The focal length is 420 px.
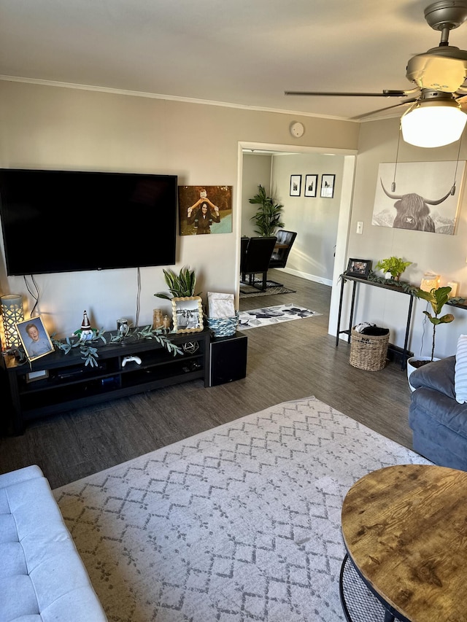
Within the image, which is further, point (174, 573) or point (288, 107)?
point (288, 107)

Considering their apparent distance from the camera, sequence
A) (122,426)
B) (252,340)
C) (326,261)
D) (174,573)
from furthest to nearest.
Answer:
(326,261) → (252,340) → (122,426) → (174,573)

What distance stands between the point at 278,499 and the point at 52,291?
7.49 ft

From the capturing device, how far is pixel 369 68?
256cm

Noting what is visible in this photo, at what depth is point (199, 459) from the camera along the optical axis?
9.17 ft

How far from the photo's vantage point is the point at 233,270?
422 centimetres

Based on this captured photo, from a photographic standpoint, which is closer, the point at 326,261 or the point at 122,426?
the point at 122,426

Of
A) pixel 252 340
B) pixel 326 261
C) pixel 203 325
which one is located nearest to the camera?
pixel 203 325

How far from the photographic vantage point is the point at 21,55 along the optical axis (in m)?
2.40

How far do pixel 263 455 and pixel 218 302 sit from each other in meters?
1.49

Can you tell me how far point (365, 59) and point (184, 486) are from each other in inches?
106

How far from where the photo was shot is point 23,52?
2348mm

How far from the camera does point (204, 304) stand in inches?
163

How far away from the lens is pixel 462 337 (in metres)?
2.88

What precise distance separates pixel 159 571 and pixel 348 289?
3.79 metres

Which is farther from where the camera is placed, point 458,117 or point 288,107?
point 288,107

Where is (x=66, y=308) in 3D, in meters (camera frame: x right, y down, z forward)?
(-1.35, -0.02, 3.43)

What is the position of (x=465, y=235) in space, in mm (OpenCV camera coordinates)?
(2050, -671, 3738)

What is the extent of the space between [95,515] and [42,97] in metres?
2.80

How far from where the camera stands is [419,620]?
130 cm

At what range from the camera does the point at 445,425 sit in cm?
257

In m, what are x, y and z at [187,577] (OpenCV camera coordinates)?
(-0.21, 1.23, 1.95)

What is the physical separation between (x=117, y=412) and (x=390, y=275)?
297 centimetres
